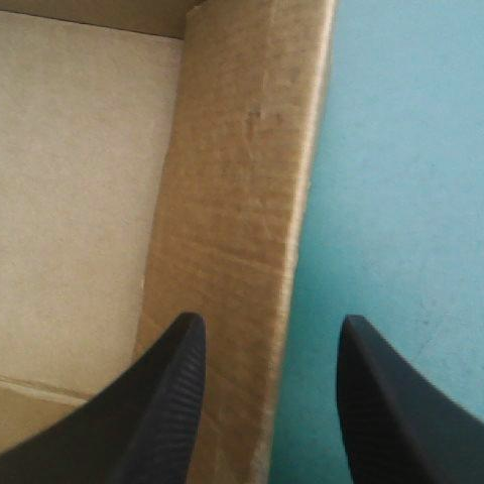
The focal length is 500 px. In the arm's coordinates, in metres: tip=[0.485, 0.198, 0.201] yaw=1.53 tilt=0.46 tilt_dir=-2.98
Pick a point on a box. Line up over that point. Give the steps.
Box: at (128, 163)
Where the gripper would land: (289, 309)
Gap right in the picture ≈ -0.078 m
Gap up in the picture ≈ 0.066 m
Picture right, in the arm's axes = (cos(yaw), sin(yaw)) = (cos(1.53), sin(1.53)) = (0.041, 0.999)
Picture up, in the arm's axes = (-sin(yaw), cos(yaw)) = (-0.999, 0.041)
Move = gap right * picture right + gap up * picture up = -0.078 * (0.041, 0.999) + 0.066 * (-0.999, 0.041) = (-0.069, -0.075) m
Target = tip + move = (0.485, 0.198) + (-0.069, -0.075) = (0.416, 0.123) m
Length of the move = sqrt((-0.069)^2 + (-0.075)^2) = 0.102 m
Already lined up (within 0.02 m)? 0.102 >= 0.02, so no
